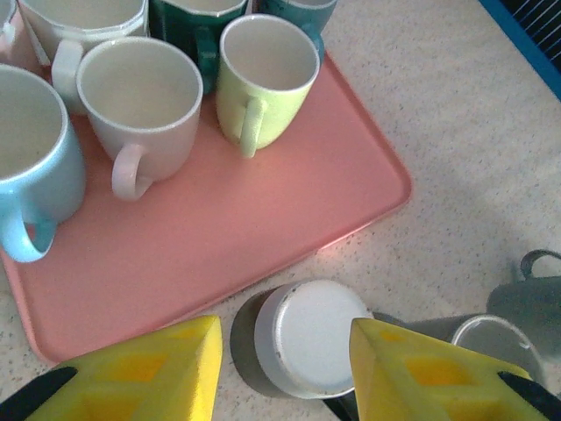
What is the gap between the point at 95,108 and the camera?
232mm

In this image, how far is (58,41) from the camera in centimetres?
23.1

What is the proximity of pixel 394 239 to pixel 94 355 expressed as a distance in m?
0.334

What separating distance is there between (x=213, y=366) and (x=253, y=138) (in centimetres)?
19.5

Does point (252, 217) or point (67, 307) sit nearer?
point (67, 307)

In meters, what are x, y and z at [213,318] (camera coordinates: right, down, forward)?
(-0.017, 0.028, 0.086)

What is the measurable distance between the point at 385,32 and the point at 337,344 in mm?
464

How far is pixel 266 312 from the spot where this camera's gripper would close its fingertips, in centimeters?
12.3

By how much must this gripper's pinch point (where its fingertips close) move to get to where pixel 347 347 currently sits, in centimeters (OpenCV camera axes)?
(3.9, 4.8, 10.9)

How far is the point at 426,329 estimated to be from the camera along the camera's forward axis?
0.790ft

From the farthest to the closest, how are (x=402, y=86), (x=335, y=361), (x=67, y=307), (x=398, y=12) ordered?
1. (x=398, y=12)
2. (x=402, y=86)
3. (x=67, y=307)
4. (x=335, y=361)

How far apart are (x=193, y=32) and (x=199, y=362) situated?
269 mm

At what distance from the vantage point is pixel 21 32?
0.714ft

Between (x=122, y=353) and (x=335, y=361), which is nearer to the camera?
(x=122, y=353)

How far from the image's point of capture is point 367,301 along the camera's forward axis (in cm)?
32.6

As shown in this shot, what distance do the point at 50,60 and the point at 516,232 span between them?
50.8 cm

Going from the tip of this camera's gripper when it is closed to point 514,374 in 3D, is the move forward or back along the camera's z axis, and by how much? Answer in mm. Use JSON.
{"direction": "back", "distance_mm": 32}

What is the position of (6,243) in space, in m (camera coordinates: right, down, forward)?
(-0.150, 0.018, 0.185)

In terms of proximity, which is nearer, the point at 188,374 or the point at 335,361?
the point at 188,374

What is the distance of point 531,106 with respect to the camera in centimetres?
52.4

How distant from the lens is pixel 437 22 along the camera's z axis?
0.543 m

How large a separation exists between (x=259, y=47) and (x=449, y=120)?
298mm

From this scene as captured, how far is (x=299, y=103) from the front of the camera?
0.945ft

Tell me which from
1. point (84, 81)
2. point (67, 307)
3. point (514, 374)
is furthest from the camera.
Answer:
point (67, 307)

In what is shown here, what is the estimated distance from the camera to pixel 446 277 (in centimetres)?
36.1

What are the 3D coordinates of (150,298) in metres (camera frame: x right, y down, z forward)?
(-0.105, 0.071, 0.274)

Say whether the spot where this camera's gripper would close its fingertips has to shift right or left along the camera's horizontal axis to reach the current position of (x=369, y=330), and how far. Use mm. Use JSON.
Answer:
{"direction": "right", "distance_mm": 20}
